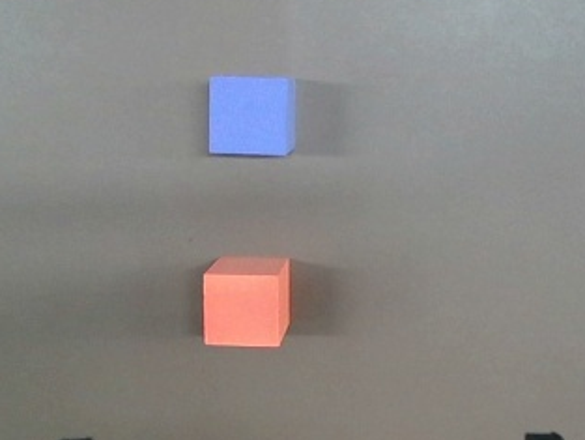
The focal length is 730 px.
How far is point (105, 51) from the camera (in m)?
0.620
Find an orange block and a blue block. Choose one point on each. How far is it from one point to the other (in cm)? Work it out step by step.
Orange block: pixel (245, 289), depth ≈ 58.3 cm
Blue block: pixel (253, 111), depth ≈ 56.0 cm
Offset across the image ≈ 14.1 cm
Depth offset = 58.3 - 56.0 = 2.3 cm
Total distance = sqrt(offset across the image^2 + depth offset^2) = sqrt(14.1^2 + 2.3^2) = 14.3 cm
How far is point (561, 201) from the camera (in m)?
0.621
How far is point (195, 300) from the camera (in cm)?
65.1
